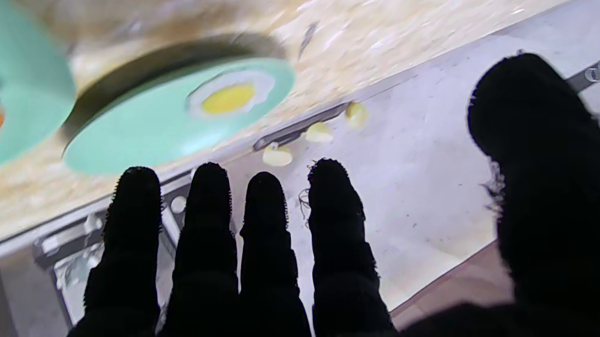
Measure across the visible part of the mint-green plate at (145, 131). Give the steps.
True size ~ 16.9 cm
Opposite edges: (63, 157), (292, 71)
Apparent size = sqrt((292 - 63)**2 + (157 - 71)**2) = 245 px
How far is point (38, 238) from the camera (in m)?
0.404
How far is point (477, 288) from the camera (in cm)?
50.4
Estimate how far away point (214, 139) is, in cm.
34.0
